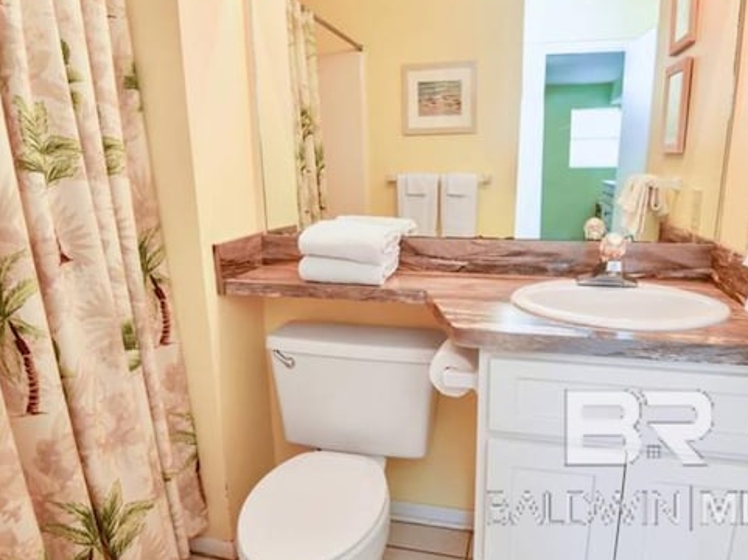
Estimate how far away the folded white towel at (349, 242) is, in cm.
141.5
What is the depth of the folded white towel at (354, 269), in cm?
142.2
